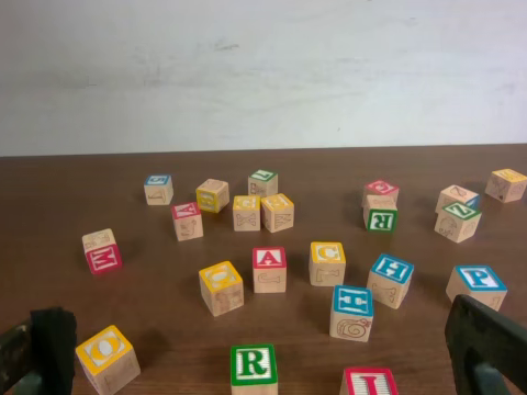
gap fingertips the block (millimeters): 225
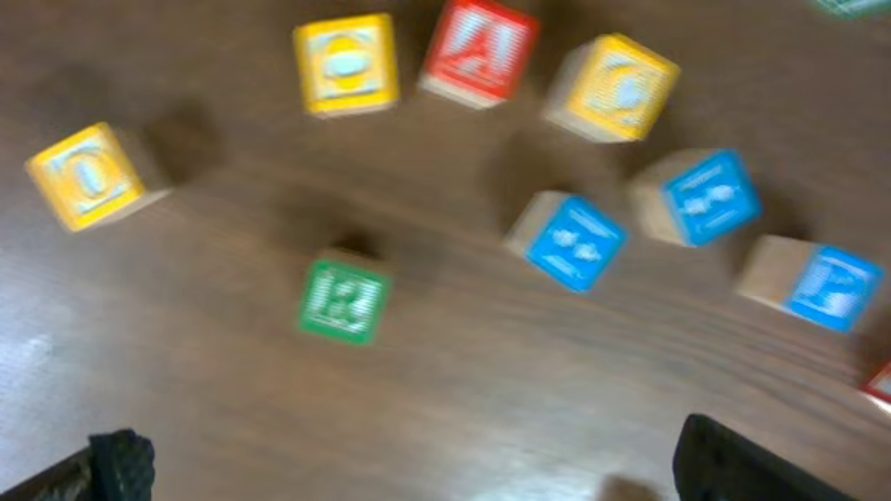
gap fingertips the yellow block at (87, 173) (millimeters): 164
